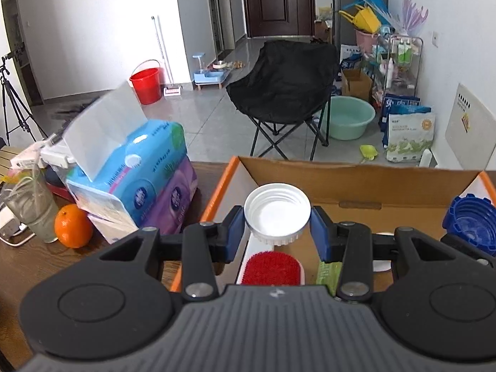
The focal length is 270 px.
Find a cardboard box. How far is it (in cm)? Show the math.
Pixel: (357, 84)
Edges: (342, 81), (371, 87)
Size in pixels = √((371 - 342)² + (87 - 81)²) = 30 px
True size ≈ 23.2 cm
Depth = focal length × true size / size in pixels = 270 × 23.2 / 30 = 208.8 cm
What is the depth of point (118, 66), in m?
2.528
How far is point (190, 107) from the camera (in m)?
2.324
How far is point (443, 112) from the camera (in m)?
1.304
